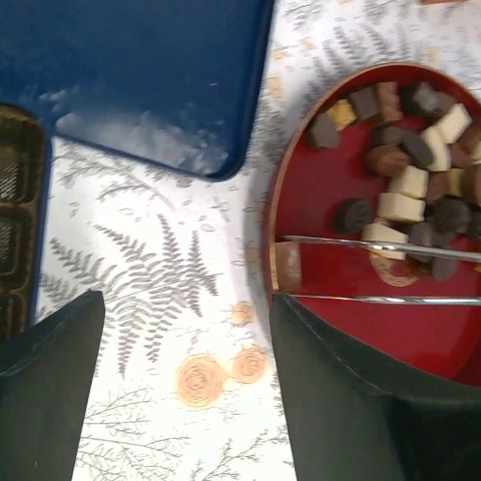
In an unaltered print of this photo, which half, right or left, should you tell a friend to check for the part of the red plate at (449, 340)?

Right.

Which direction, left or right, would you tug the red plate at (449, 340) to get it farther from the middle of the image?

Right.

